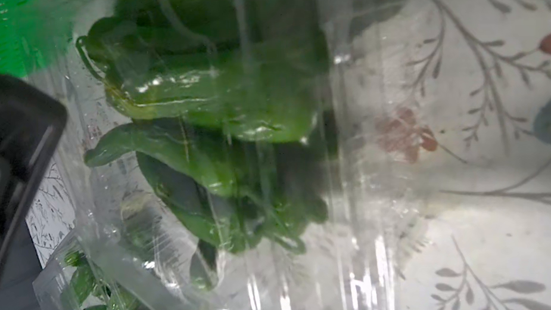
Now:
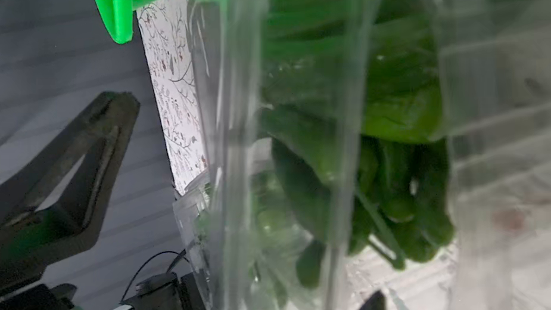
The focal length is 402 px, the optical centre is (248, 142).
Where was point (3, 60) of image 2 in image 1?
out of view
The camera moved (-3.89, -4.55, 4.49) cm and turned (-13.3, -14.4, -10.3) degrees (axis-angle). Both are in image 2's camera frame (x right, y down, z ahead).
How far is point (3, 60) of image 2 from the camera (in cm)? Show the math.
Match in image 1: out of view, so can't triangulate
Depth by eye ≈ 66.0 cm
